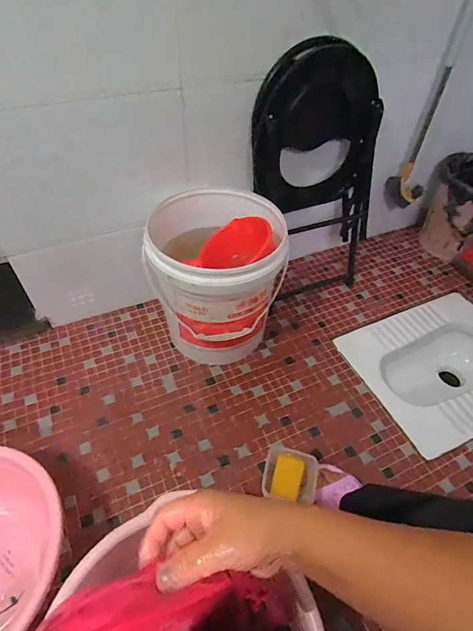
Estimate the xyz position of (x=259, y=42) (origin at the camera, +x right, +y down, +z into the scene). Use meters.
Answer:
(0.046, -0.548, 0.759)

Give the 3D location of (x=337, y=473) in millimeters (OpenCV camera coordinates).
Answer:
(214, 336, 803)

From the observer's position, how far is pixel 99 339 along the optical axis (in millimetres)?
1035

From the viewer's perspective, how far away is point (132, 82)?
0.719 meters

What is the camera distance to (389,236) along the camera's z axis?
129.4 cm

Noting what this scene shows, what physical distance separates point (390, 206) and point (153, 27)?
0.872 meters

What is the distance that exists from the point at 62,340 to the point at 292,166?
2.446 feet

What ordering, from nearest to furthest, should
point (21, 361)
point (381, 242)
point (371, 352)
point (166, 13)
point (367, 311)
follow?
1. point (166, 13)
2. point (21, 361)
3. point (371, 352)
4. point (367, 311)
5. point (381, 242)

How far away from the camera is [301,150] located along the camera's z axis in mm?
907

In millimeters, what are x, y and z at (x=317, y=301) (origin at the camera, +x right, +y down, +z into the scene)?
(249, -44, 1159)

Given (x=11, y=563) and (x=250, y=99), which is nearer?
(x=11, y=563)

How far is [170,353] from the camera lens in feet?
3.363

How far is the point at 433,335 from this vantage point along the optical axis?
1.180m

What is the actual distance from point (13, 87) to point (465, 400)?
1177 mm

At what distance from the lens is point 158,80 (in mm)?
727

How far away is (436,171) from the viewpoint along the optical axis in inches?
47.64

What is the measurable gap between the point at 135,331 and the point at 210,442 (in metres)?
0.395

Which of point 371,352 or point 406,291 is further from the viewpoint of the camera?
point 406,291

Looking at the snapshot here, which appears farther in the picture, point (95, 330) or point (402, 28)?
point (95, 330)

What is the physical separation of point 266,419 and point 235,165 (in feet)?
2.045

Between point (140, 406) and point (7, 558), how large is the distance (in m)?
0.366

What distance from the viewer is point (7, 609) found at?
0.650m

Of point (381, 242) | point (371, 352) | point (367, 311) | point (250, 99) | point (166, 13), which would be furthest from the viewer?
point (381, 242)
